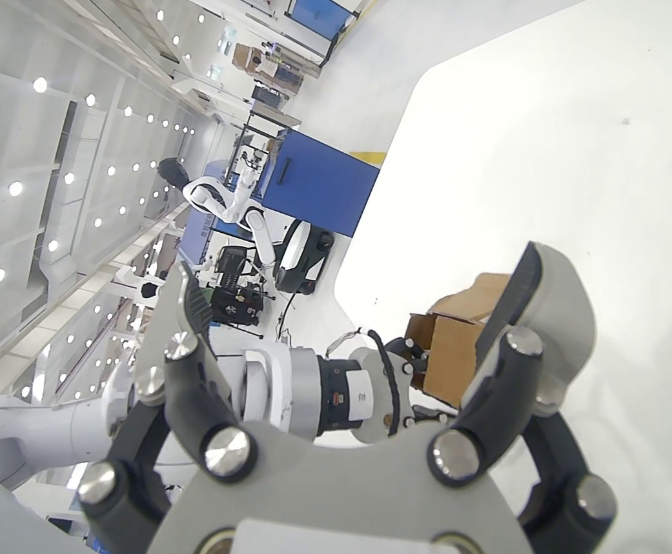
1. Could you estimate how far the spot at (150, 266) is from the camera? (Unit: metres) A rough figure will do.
6.14 metres
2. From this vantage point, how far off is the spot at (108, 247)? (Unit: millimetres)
6201 millimetres
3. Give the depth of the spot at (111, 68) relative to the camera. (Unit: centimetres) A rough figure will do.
491 centimetres
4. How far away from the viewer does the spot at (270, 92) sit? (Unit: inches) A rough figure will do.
224 inches
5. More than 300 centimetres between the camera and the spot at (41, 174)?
yes
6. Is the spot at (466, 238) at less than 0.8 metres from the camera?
yes
